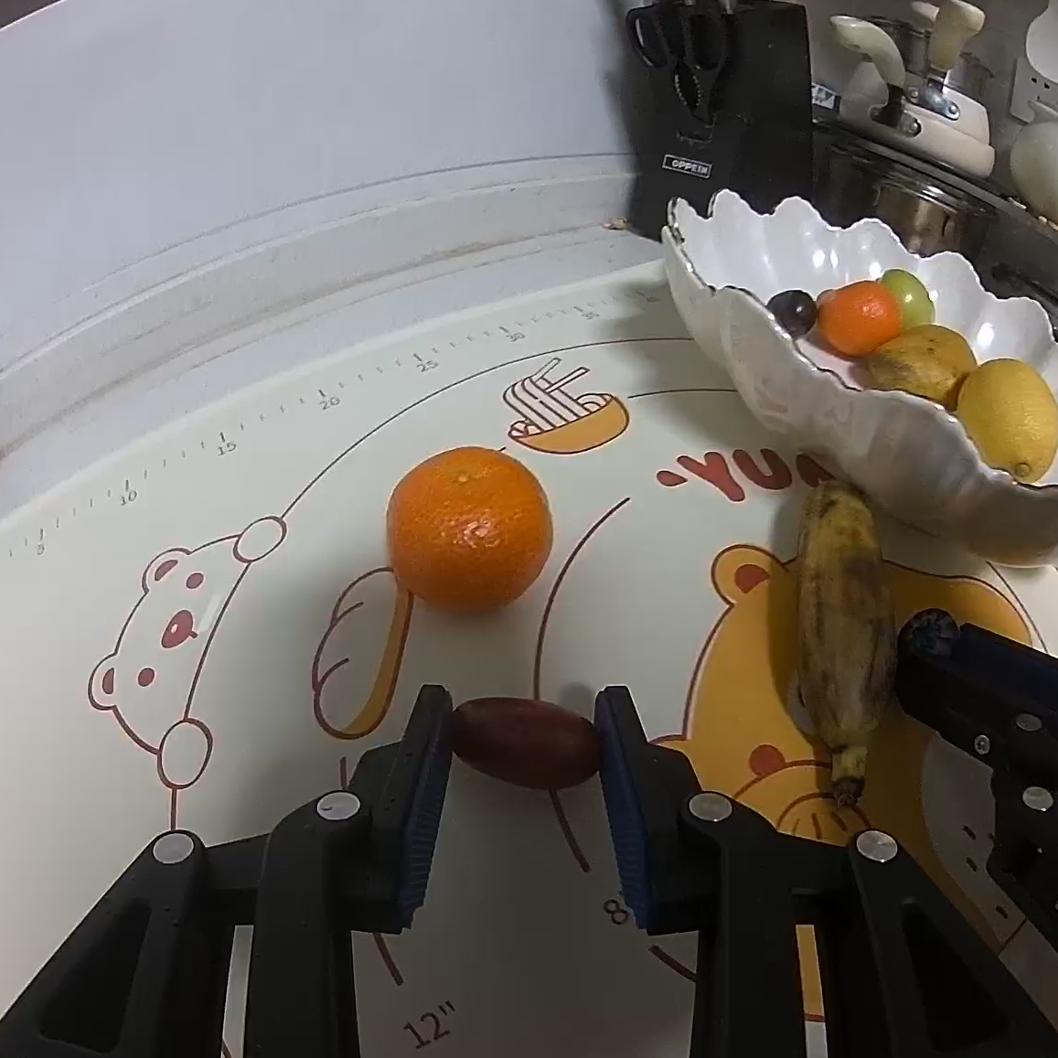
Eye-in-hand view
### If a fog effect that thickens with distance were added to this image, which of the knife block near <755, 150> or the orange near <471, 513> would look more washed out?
the knife block

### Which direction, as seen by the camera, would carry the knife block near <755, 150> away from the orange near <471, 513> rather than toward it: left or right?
right

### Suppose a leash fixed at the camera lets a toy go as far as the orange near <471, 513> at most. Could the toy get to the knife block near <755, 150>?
no

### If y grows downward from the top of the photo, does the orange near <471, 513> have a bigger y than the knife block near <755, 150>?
yes

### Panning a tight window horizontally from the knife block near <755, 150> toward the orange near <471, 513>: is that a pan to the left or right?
left

